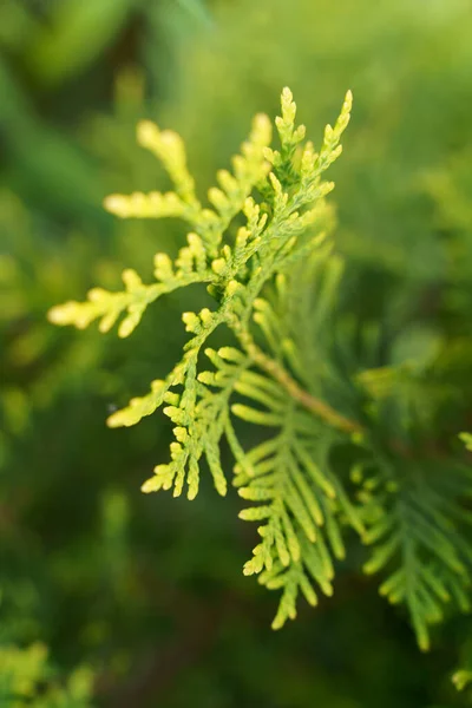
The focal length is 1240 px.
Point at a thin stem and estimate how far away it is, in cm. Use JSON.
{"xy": [295, 387], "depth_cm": 21.9}
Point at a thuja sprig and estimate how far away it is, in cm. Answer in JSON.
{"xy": [243, 367], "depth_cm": 20.5}
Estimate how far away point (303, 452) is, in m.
0.213
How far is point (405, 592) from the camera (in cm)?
21.2
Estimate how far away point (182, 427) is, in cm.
18.4
